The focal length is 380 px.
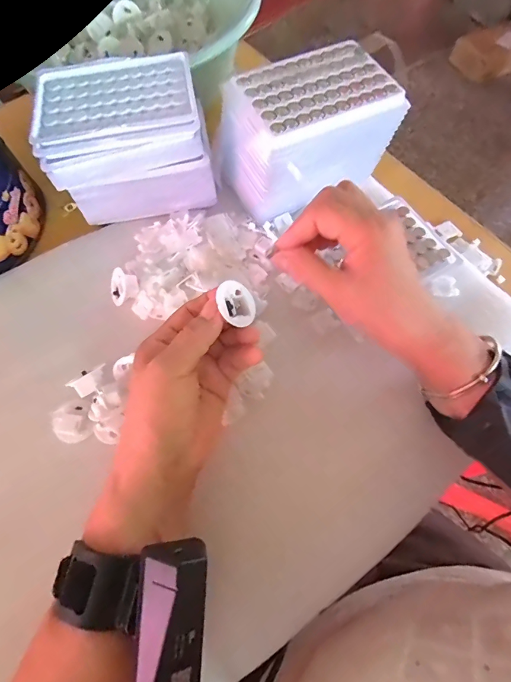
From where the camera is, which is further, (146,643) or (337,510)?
(337,510)

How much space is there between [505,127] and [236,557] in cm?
184.5

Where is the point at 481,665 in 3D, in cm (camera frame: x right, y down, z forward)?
(11.4, 16.4, 19.3)

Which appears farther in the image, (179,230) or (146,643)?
(179,230)

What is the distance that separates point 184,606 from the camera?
18.4 centimetres

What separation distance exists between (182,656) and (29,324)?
28.8 cm

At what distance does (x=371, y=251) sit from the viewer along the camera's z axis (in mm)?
237

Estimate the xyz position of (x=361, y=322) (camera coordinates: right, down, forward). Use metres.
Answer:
(0.070, -0.012, 0.254)

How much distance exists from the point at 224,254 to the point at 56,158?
153 mm

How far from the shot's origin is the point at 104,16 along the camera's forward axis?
436mm

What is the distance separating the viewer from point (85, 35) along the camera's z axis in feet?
1.433

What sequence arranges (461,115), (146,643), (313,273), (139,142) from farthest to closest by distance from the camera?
(461,115), (139,142), (313,273), (146,643)

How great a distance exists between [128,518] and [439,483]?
0.765ft

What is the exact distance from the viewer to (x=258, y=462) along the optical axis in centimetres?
31.4

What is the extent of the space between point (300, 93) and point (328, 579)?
377mm

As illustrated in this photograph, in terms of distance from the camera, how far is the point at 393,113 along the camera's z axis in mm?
317

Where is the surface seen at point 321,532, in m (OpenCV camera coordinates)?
(0.052, 0.150, 0.299)

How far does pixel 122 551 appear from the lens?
0.216m

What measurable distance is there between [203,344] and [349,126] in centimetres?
21.6

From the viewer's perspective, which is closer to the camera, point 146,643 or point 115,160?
point 146,643

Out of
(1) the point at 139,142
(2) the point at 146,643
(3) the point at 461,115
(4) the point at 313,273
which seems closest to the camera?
(2) the point at 146,643

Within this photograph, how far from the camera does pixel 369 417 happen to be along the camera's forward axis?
0.324 meters

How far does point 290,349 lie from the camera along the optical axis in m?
0.333
